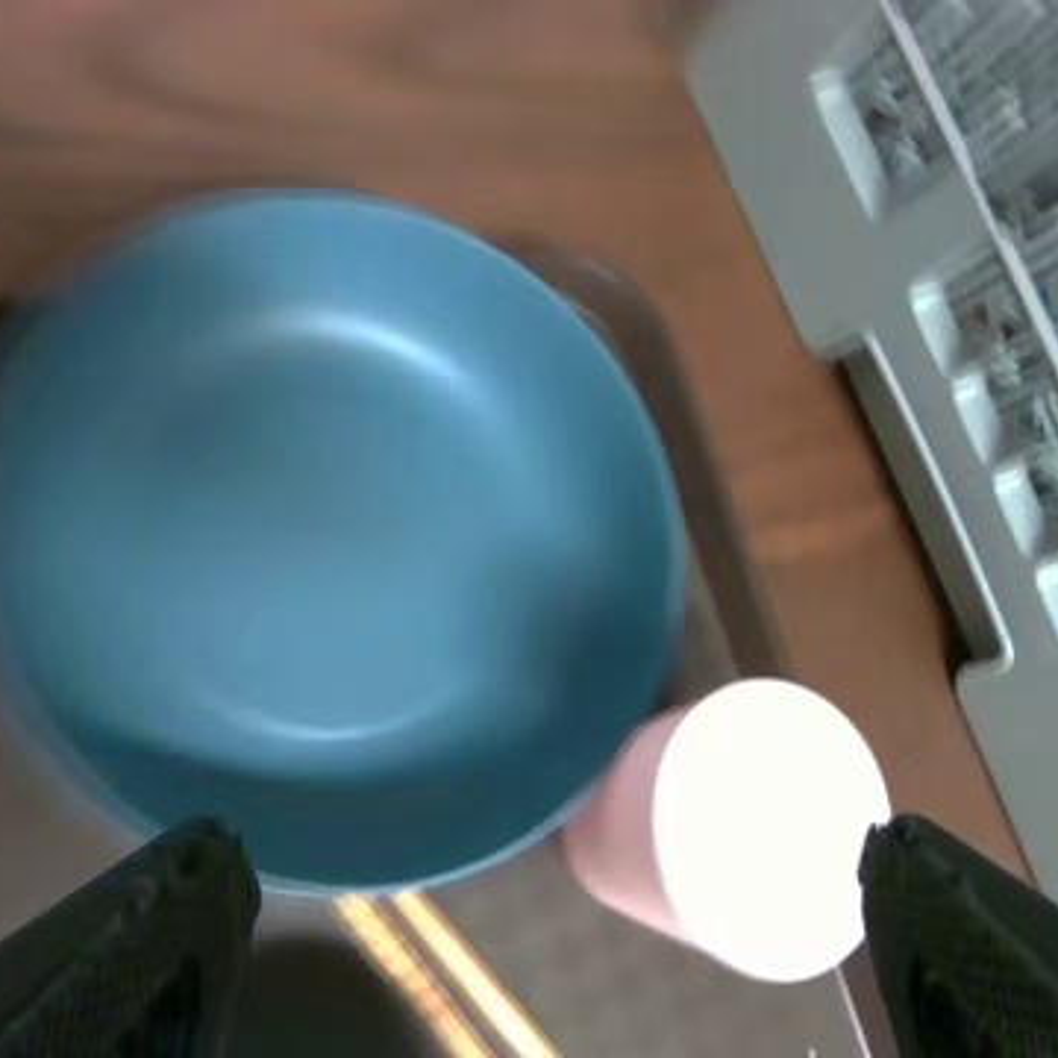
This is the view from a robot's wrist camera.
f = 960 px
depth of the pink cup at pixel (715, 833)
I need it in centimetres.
24.4 cm.
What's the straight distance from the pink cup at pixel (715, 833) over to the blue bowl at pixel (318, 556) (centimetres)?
15.0 cm.
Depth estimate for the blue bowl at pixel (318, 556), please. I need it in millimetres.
309 mm.
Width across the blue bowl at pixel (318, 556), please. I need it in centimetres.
19.9 cm.
